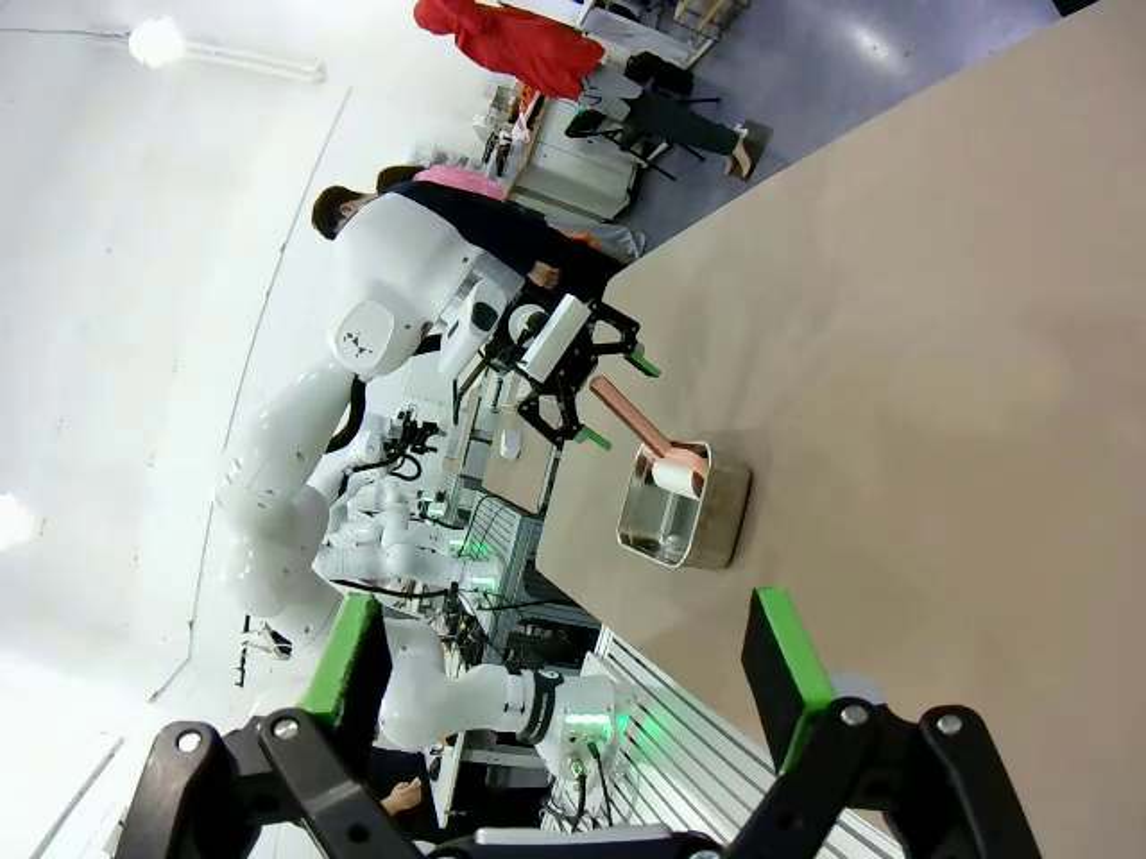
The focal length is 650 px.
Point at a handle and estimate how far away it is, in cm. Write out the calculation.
Location: (606, 392)
Opposite edges: (594, 379), (666, 451)
Span in the image = sqrt((666 - 594)**2 + (451 - 379)**2) = 102 px
Actual span ~ 10.5 cm
Distance from the camera = focal length * actual span / span in the image = 650 * 10.5 / 102 = 66.9 cm
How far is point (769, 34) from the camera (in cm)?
275.1
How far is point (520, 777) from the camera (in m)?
2.19
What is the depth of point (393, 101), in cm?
390.3
